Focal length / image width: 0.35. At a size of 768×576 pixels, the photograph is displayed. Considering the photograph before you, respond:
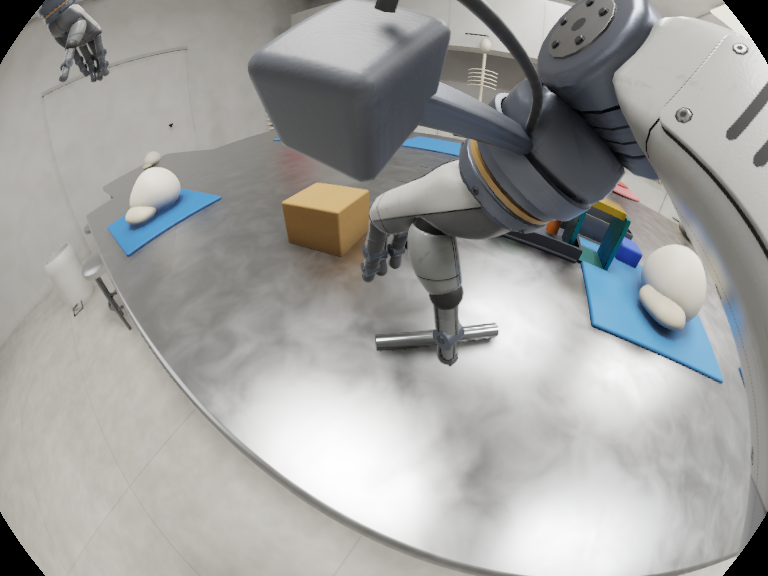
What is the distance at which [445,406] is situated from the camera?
216mm

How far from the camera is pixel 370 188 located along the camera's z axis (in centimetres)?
58.4

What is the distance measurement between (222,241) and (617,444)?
624mm

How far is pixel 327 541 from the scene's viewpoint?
2.022ft

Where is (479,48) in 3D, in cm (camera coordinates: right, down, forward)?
(109.4, -274.3, 205.9)

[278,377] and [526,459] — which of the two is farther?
[278,377]

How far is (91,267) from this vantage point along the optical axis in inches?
34.85

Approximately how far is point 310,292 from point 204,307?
5.73 inches

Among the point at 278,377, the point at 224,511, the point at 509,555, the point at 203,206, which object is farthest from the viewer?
the point at 224,511

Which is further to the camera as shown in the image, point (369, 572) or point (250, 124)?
point (250, 124)

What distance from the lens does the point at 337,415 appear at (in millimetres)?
207

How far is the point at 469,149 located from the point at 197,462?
4.297 ft

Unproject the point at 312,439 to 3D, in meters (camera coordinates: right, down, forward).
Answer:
(-0.058, 0.123, 0.189)

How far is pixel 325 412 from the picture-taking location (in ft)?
0.684

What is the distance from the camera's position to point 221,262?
36.3 centimetres

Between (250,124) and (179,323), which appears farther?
(250,124)

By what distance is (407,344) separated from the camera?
0.254 meters

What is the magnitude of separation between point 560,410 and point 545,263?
0.262 m

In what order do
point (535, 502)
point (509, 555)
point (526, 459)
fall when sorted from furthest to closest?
1. point (526, 459)
2. point (535, 502)
3. point (509, 555)

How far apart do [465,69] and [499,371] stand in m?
4.496

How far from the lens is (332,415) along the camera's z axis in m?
0.207

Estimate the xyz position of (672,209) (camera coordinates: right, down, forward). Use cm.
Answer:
(347.8, -94.6, 176.4)

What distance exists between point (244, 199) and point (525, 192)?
2.049 feet
